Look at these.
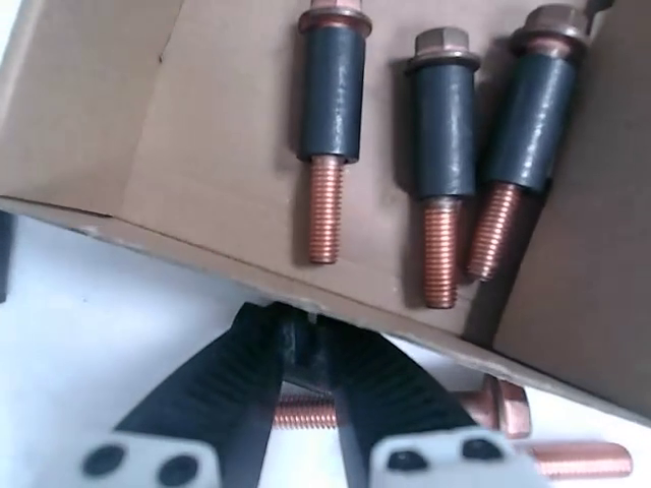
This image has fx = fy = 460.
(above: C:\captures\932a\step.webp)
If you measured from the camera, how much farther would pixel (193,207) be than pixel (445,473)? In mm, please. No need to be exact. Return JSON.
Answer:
{"answer_mm": 68}
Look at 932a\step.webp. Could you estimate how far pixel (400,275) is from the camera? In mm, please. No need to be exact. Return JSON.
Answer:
{"answer_mm": 136}
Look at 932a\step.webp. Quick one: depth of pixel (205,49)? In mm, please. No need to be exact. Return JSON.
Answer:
{"answer_mm": 141}
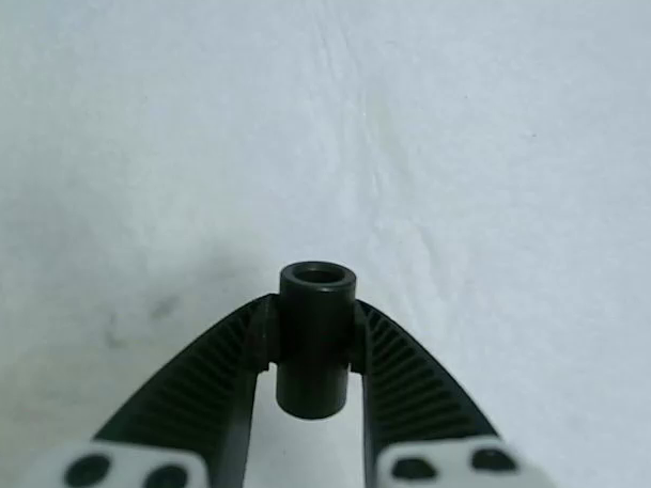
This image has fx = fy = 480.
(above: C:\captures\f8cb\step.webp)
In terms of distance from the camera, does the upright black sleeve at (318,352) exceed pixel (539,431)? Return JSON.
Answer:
{"answer": false}
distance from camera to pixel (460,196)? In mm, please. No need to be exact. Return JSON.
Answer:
{"answer_mm": 180}
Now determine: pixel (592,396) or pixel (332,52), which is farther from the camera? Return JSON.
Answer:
{"answer": "pixel (332,52)"}
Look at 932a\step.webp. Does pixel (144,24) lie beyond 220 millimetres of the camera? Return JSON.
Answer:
{"answer": false}
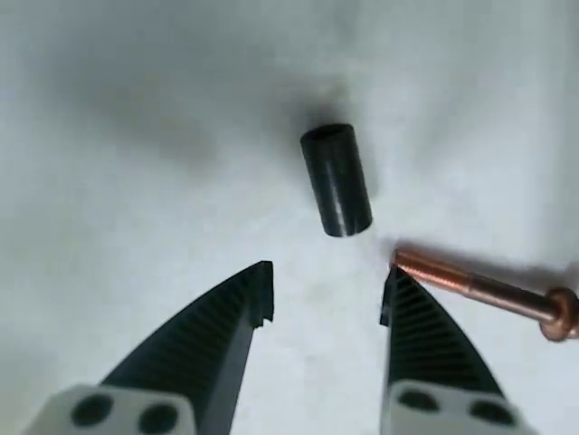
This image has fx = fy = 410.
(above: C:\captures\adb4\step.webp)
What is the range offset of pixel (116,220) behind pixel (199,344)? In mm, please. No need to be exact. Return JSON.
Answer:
{"answer_mm": 56}
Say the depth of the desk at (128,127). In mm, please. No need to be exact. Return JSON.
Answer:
{"answer_mm": 136}
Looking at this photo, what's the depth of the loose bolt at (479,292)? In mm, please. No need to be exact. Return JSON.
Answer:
{"answer_mm": 151}
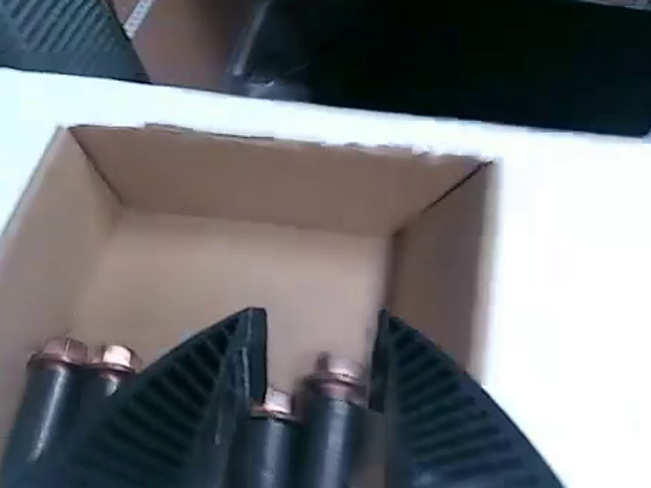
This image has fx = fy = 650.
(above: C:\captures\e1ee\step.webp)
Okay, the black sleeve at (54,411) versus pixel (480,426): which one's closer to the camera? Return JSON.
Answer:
{"answer": "pixel (480,426)"}
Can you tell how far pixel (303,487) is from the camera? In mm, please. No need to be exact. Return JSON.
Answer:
{"answer_mm": 191}
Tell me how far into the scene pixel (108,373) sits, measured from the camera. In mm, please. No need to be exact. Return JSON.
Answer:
{"answer_mm": 219}
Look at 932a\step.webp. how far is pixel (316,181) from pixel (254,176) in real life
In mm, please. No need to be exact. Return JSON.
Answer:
{"answer_mm": 22}
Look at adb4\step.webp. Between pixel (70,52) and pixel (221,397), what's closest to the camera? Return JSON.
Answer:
{"answer": "pixel (221,397)"}
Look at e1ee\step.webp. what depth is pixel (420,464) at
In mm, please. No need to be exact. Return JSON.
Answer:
{"answer_mm": 88}
